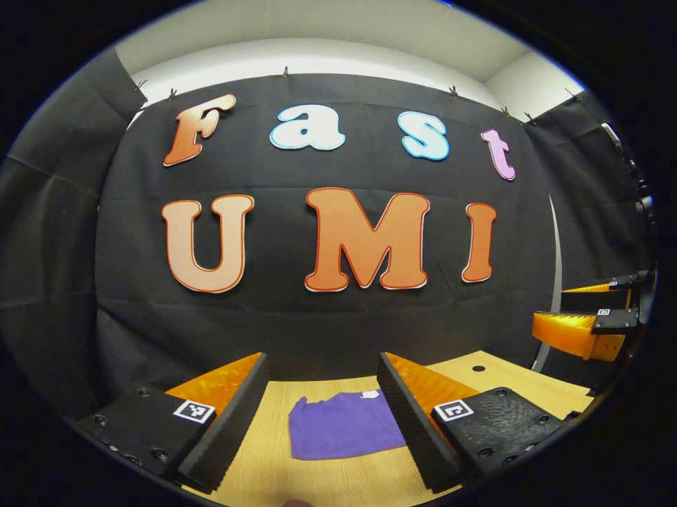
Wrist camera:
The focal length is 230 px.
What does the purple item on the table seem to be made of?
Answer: It seems to be made of soft fabric.
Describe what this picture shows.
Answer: A wide-angle view shows two black and orange gripper jaws over a light wood-look table with a purple cloth item on it, in front of a black backdrop with colorful letters reading "Fast UMI".
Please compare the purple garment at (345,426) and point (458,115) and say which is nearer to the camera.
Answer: purple garment at (345,426)
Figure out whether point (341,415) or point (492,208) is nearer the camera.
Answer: point (341,415)
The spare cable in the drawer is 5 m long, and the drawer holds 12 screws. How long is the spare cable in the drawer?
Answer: 5 m
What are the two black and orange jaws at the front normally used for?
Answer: They are normally used for gripping and picking up objects.
